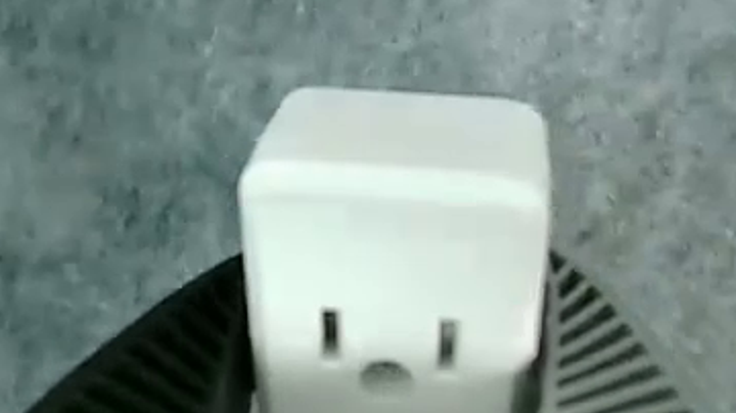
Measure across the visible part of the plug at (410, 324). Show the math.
Physical span ≈ 3.2 cm
Opposite edges: (250, 315), (538, 332)
Apparent span = √((538 − 250)² + (332 − 315)²) = 289 px
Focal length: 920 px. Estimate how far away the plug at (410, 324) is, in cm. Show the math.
Distance from the camera = focal length × physical span / apparent span = 920 × 3.2 / 289 = 10.2 cm
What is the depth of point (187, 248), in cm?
15.2
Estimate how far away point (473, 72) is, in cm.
13.8
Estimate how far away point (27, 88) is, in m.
0.142
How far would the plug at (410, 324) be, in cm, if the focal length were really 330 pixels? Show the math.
Distance from the camera = focal length × physical span / apparent span = 330 × 3.2 / 289 = 3.7 cm
